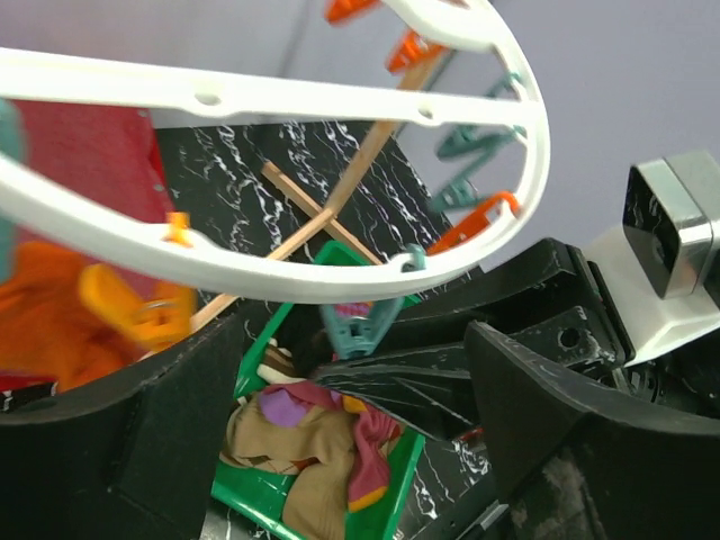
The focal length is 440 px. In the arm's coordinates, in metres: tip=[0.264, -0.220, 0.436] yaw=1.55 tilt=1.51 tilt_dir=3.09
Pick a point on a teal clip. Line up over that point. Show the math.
Teal clip: pixel (356, 336)
Spot straight below the gripper: (181, 504)
Error right in the image ≈ 0.018 m
Error up in the image ≈ 0.020 m
Image right, in the arm's axes = (cos(yaw), sin(yaw)) = (cos(1.55), sin(1.55)) = (0.021, 1.000)
Image up, in the arm's axes = (-sin(yaw), cos(yaw)) = (-1.000, 0.021)
Move = error right × image right + error up × image up = 0.018 × (0.021, 1.000) + 0.020 × (-1.000, 0.021) = (-0.020, 0.018) m
Target = tip + move = (0.264, -0.220) + (-0.020, 0.018) = (0.244, -0.202) m
Distance to move = √((-0.020)² + 0.018²) = 0.027 m
Lined up before moving (within 0.02 m)? 0.027 ≥ 0.02, so no
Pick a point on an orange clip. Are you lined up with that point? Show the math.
Orange clip: pixel (476, 219)
Spot straight below the gripper: (181, 504)
Error right in the image ≈ 0.060 m
Error up in the image ≈ 0.071 m
Image right, in the arm's axes = (cos(yaw), sin(yaw)) = (cos(1.55), sin(1.55)) = (0.021, 1.000)
Image up, in the arm's axes = (-sin(yaw), cos(yaw)) = (-1.000, 0.021)
Move = error right × image right + error up × image up = 0.060 × (0.021, 1.000) + 0.071 × (-1.000, 0.021) = (-0.070, 0.061) m
Target = tip + move = (0.264, -0.220) + (-0.070, 0.061) = (0.194, -0.159) m
Distance to move = √((-0.070)² + 0.061²) = 0.093 m
Lined up (within 0.02 m)? 0.093 ≥ 0.02, so no
